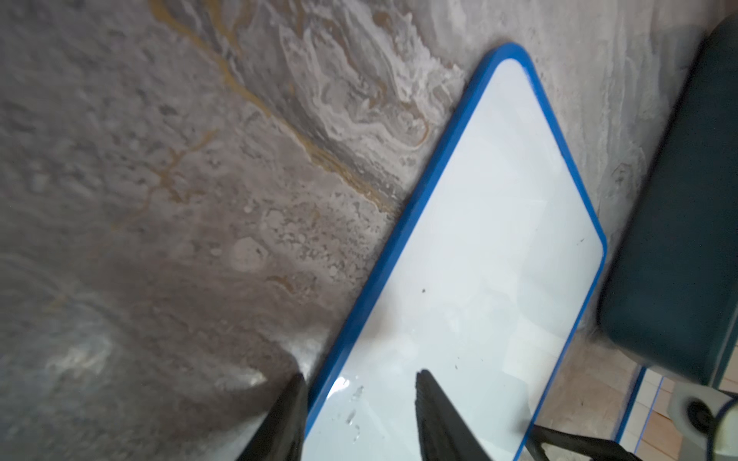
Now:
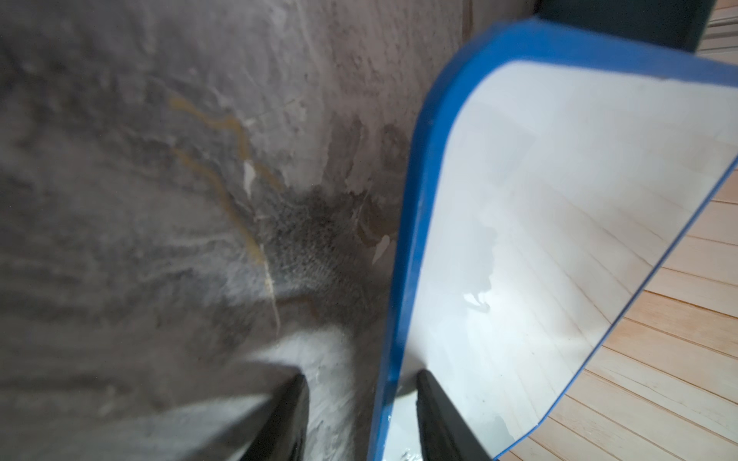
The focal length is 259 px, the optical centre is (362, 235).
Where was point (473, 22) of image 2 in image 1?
[602, 228]
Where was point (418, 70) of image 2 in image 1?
[574, 253]
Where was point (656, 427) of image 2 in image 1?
out of view
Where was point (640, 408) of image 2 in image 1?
out of view
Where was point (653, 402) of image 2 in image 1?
out of view
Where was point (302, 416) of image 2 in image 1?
on the gripper
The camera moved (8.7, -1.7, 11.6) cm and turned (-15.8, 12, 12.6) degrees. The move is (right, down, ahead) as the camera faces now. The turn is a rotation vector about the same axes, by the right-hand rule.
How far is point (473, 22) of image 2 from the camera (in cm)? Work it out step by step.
Match in image 1: (602, 228)
Lens distortion: small, but non-square pixels can throw off triangulation
Depth by eye ≈ 11.0 cm
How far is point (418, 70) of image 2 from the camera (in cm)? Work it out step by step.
Match in image 1: (574, 253)
Lens distortion: small, but non-square pixels can throw off triangulation
Depth by eye ≈ 9.3 cm
